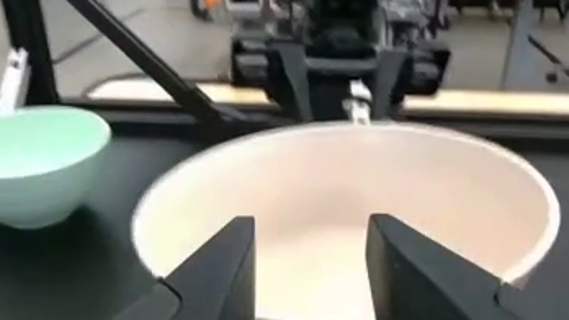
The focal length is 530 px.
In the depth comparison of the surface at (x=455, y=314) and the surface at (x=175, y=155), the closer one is the surface at (x=455, y=314).
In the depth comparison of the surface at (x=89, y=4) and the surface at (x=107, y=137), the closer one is the surface at (x=107, y=137).
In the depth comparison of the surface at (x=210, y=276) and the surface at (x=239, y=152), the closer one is the surface at (x=210, y=276).
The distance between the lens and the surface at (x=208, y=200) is 25.9 cm.
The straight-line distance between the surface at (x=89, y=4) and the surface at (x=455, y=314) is 61.1 cm.
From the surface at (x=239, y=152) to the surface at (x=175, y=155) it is 34.0 cm.
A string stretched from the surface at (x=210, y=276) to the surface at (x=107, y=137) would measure 42.8 cm.
